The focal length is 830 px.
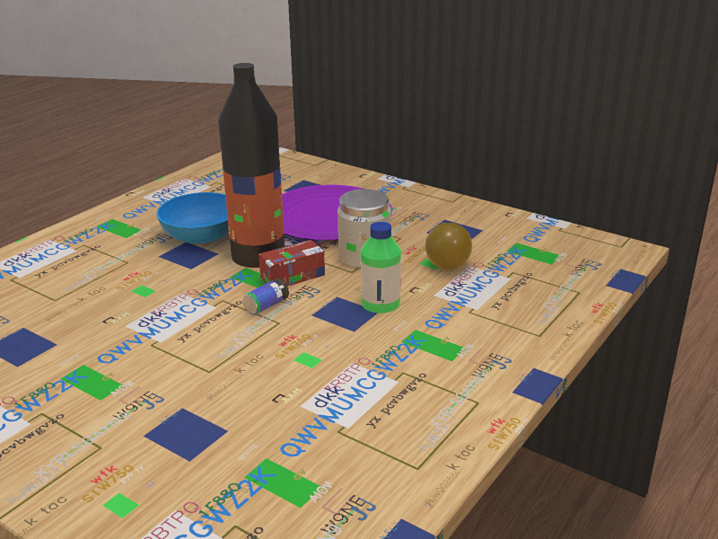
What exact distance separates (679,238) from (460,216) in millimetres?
412

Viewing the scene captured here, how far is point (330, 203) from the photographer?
1523 millimetres

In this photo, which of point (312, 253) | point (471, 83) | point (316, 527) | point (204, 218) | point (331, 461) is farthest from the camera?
point (471, 83)

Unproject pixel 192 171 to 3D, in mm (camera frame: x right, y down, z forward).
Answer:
(-334, -197, 1675)

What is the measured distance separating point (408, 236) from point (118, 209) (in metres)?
0.535

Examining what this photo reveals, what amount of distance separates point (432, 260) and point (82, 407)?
0.556m

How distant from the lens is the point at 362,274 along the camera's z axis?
3.910ft

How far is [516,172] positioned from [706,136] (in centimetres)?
37.3

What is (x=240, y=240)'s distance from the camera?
130.5cm

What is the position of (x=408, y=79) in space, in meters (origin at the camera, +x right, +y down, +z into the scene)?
(0.103, -0.393, 1.730)

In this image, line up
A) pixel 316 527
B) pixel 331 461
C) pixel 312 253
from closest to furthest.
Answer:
pixel 316 527 < pixel 331 461 < pixel 312 253

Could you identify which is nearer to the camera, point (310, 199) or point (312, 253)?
point (312, 253)

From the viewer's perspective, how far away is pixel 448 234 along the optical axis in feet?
4.163

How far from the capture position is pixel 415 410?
3.313 feet

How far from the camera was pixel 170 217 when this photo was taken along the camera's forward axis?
143.0 cm

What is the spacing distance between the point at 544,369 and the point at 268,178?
496 mm

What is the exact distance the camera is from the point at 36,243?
140.5cm

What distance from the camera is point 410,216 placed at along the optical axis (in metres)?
1.479

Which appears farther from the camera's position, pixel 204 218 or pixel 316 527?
pixel 204 218

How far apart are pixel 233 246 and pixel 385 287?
0.282 m

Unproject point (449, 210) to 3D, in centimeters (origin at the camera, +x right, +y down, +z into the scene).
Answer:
(16.2, -10.6, 150.0)

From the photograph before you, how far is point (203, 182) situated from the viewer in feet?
5.324
